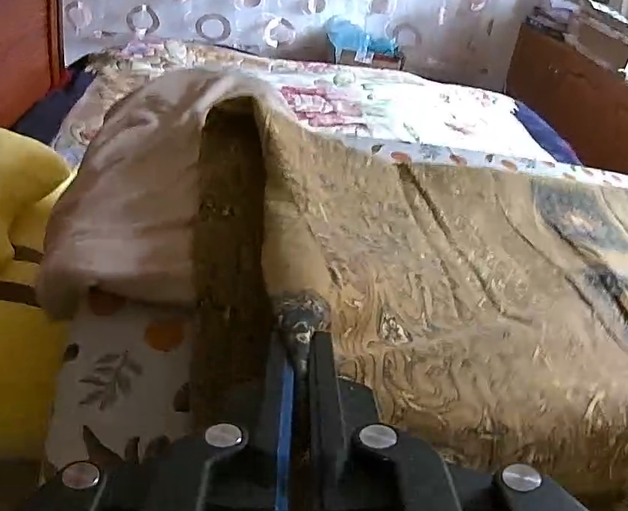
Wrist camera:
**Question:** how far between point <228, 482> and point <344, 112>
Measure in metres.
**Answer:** About 1.139 metres

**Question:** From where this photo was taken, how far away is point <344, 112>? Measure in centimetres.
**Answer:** About 113.4 centimetres

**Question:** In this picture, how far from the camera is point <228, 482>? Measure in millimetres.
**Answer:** About 71 millimetres

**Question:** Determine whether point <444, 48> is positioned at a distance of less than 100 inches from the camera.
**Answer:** Yes

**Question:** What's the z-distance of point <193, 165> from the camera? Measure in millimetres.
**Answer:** About 293 millimetres

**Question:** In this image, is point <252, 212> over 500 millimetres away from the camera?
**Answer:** No

